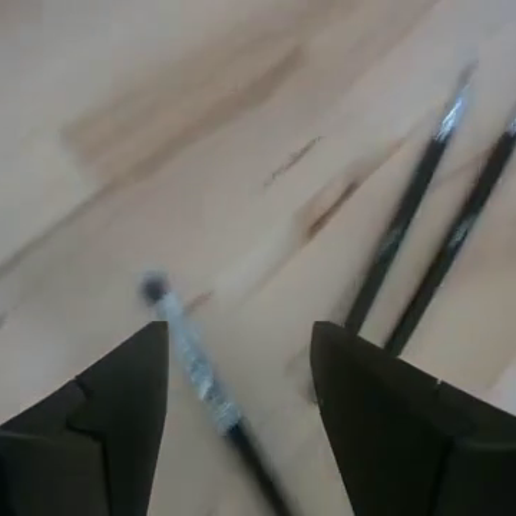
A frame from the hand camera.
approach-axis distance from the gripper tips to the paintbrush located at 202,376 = 0.8 in
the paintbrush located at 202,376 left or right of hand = Left
